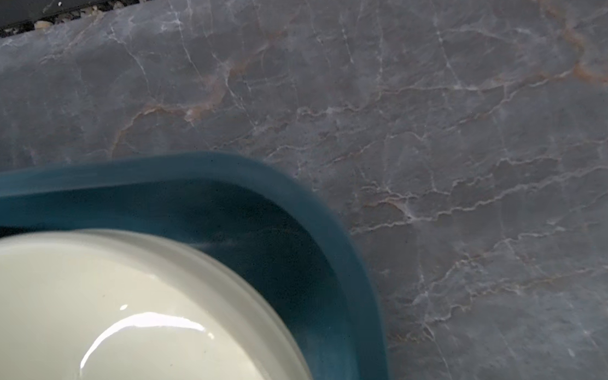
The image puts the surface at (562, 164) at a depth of 5.6 inches.
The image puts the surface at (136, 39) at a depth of 8.1 inches.
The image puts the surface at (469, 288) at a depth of 5.8 inches.
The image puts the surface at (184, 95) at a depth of 7.6 inches.
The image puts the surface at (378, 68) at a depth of 6.6 inches.
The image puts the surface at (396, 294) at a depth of 6.1 inches.
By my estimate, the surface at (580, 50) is 5.7 inches from the camera.
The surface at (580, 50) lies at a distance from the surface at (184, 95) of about 7.0 inches.
